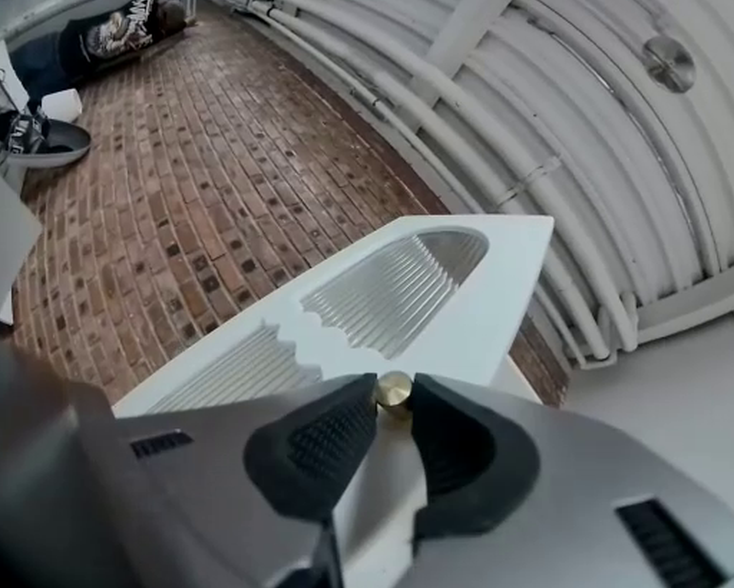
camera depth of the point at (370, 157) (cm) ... 94.8
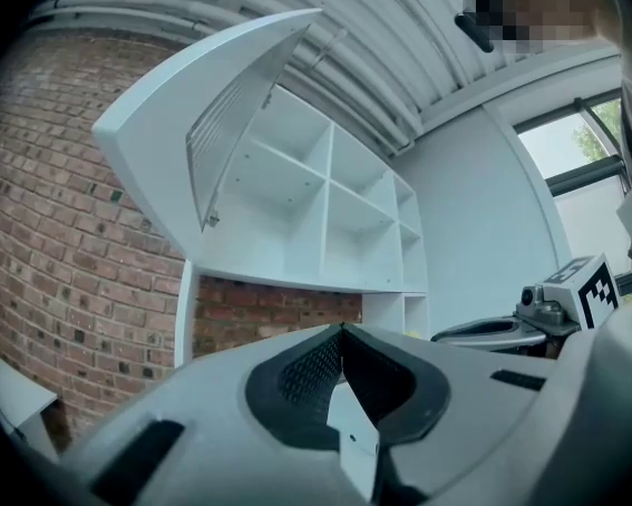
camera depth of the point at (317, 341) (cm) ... 8.8
